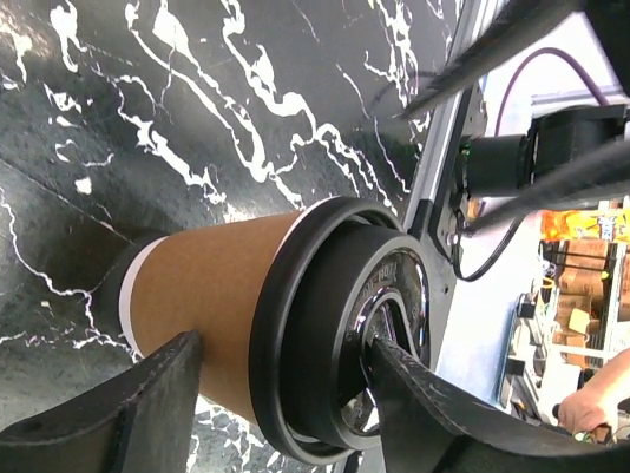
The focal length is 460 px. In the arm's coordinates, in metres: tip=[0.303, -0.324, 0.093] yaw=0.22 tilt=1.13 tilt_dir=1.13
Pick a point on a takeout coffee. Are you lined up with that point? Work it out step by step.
Takeout coffee: pixel (211, 296)
Spot straight below the gripper: (288, 346)
Error right in the picture ≈ -0.023 m
Error up in the picture ≈ 0.016 m
Picture right, in the arm's axes = (cos(yaw), sin(yaw)) = (cos(0.22), sin(0.22)) = (0.976, 0.218)
Picture up, in the arm's axes = (-sin(yaw), cos(yaw)) = (-0.218, 0.976)
Move = error right * picture right + error up * picture up = -0.023 * (0.976, 0.218) + 0.016 * (-0.218, 0.976) = (-0.026, 0.011) m
Target = tip + move = (0.303, -0.324) + (-0.026, 0.011) = (0.277, -0.313) m
Length of the move = sqrt((-0.026)^2 + 0.011^2) = 0.028 m
Lined up (within 0.02 m)? 0.028 >= 0.02, so no
